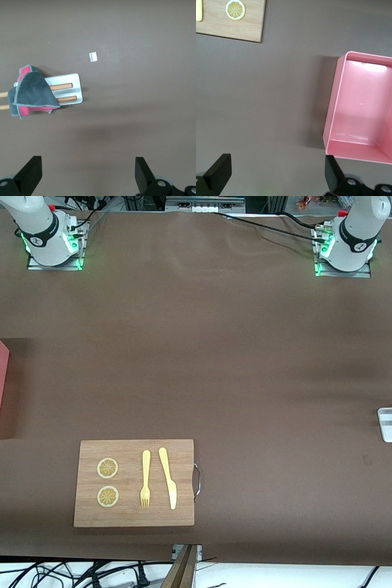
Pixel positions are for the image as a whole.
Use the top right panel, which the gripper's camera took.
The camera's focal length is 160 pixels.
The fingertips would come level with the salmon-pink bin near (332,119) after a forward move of 30cm.
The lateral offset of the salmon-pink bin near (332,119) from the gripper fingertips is 14cm right.
